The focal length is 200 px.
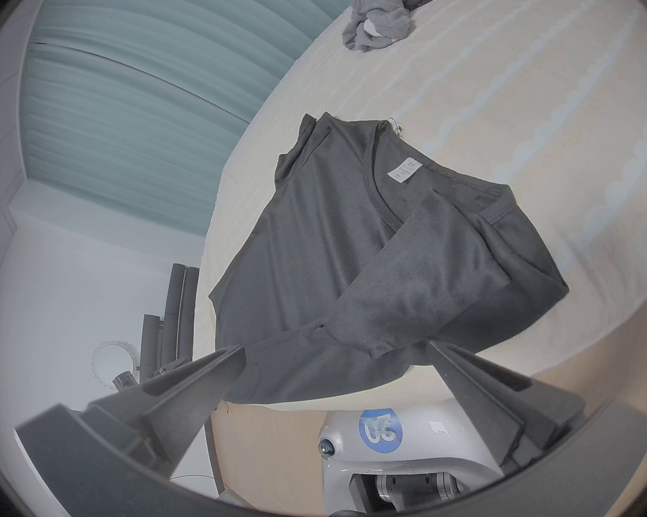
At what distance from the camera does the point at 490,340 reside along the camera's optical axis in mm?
100

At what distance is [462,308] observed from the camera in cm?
11.4

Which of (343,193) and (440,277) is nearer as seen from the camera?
(440,277)

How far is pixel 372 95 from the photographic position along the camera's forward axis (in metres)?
0.251

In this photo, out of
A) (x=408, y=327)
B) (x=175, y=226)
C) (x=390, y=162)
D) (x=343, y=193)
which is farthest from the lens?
(x=175, y=226)

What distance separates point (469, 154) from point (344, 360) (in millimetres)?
224

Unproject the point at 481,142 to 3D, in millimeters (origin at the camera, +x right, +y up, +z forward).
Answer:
(141, 102, 130)

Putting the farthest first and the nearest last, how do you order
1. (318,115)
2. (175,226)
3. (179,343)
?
(175,226), (179,343), (318,115)

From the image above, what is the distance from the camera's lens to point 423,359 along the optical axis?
0.429ft

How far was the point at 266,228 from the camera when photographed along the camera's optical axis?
0.388 metres

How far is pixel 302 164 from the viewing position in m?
0.343

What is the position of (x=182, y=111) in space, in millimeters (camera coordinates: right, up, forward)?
(-1142, 1153, 1148)

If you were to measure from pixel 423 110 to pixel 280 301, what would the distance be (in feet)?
1.039

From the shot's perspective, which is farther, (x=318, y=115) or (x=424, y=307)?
(x=318, y=115)

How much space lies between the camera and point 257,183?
54.8 cm

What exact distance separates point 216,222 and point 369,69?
88.7 centimetres

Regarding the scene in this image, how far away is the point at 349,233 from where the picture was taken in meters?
0.219

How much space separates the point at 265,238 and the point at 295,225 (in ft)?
0.331

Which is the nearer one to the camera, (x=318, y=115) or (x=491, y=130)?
(x=491, y=130)

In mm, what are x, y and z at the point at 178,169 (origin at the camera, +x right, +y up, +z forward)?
(-1447, 862, 1605)

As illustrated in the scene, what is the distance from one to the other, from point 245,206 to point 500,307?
62.9 cm

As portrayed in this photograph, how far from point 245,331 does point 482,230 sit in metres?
0.395

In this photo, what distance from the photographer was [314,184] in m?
0.293
